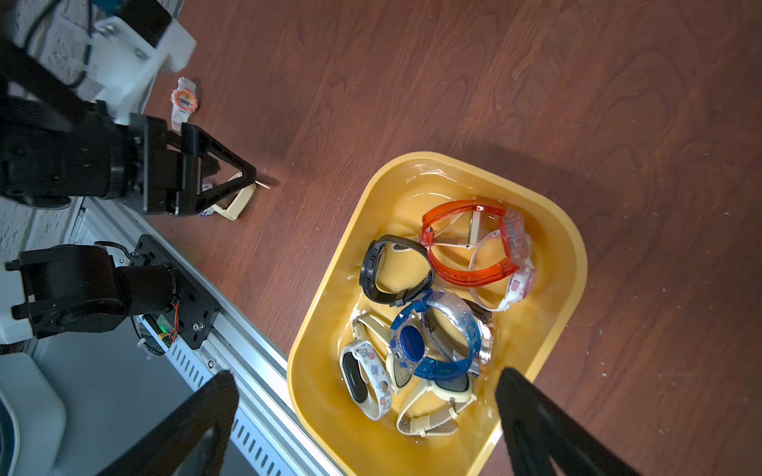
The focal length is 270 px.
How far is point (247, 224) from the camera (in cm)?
35.1
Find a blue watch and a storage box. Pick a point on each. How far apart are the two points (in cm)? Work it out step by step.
Blue watch: pixel (406, 338), depth ≈ 24.0 cm
Storage box: pixel (424, 179), depth ≈ 25.0 cm
Gap across the image ≈ 13.6 cm
Depth gap = 25.0 − 24.0 = 1.0 cm
Straight-line distance = √(gap across the image² + depth gap²) = √(13.6² + 1.0²) = 13.6 cm
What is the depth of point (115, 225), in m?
0.456
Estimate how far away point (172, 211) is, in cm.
23.0
